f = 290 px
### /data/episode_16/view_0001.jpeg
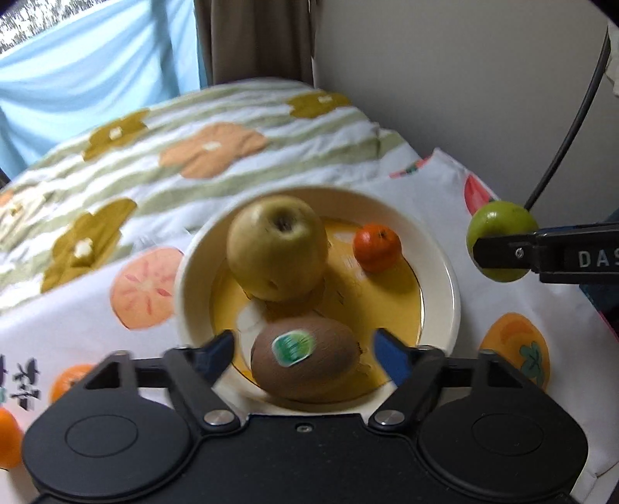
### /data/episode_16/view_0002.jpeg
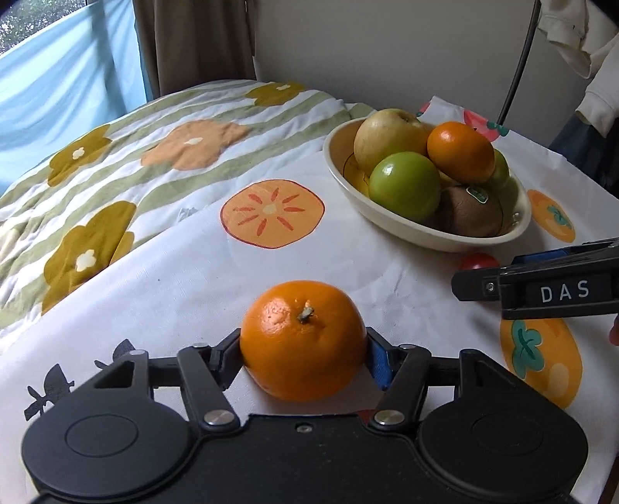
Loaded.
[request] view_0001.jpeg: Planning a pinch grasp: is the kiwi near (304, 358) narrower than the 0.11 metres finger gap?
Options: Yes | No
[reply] Yes
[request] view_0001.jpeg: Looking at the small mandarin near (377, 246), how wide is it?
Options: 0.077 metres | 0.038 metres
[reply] 0.038 metres
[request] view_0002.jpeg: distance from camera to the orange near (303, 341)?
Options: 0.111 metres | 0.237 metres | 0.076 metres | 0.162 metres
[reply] 0.111 metres
